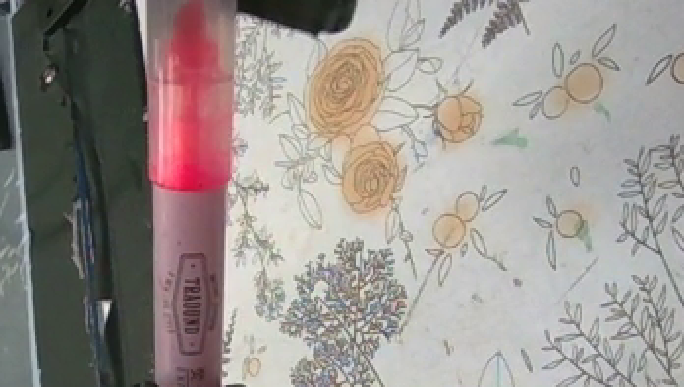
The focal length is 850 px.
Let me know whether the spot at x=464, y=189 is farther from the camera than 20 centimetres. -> Yes
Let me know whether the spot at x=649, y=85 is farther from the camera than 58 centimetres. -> No
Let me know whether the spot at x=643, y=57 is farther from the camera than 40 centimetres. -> No
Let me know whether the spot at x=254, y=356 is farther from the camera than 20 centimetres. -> Yes
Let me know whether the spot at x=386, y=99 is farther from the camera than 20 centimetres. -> Yes
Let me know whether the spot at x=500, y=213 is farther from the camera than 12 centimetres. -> Yes
